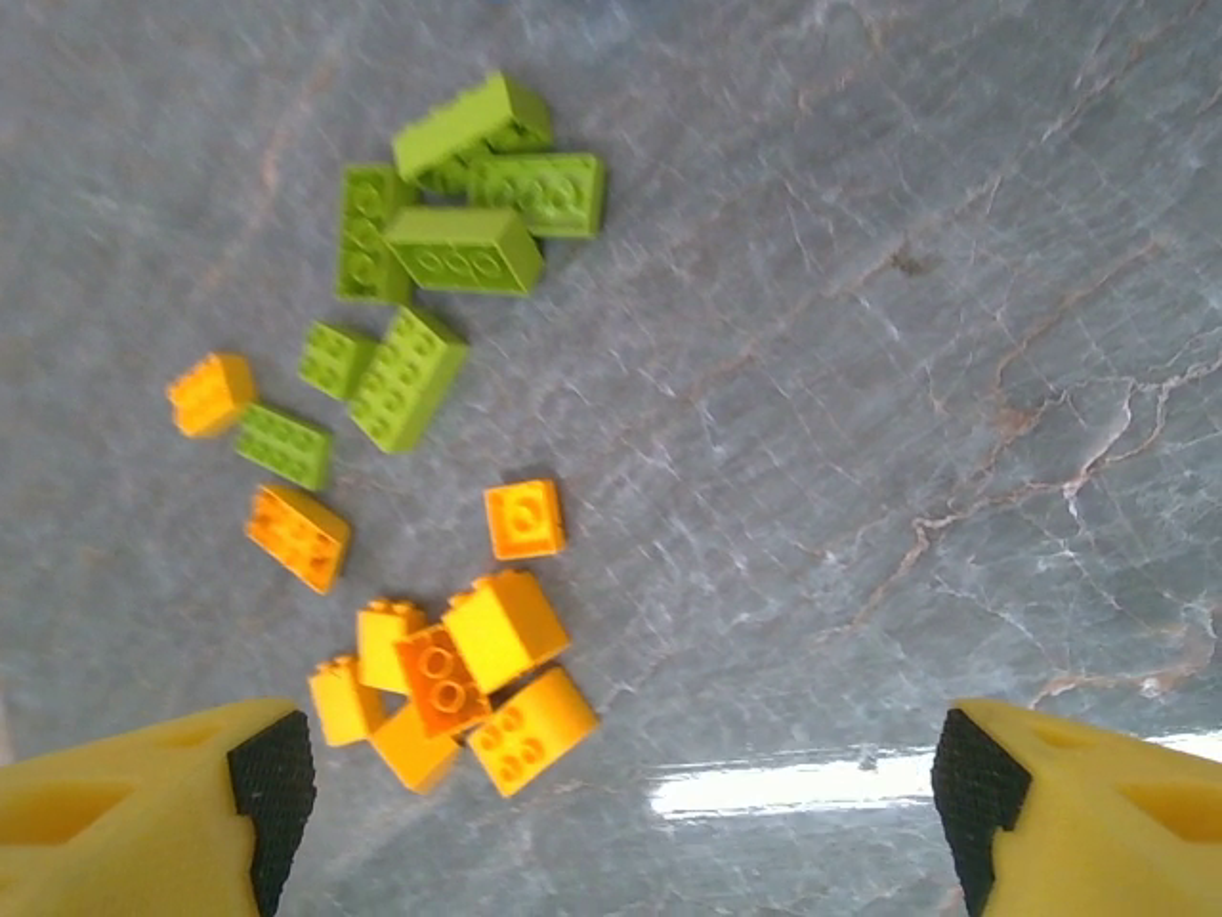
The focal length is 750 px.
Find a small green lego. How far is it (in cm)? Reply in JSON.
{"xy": [291, 447], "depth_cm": 40.5}
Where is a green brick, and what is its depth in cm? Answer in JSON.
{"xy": [464, 249], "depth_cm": 32.2}
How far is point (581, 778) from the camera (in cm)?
33.7
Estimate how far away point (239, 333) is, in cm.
43.7
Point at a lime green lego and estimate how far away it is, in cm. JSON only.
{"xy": [558, 190], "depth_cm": 31.6}
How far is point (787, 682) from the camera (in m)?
0.289
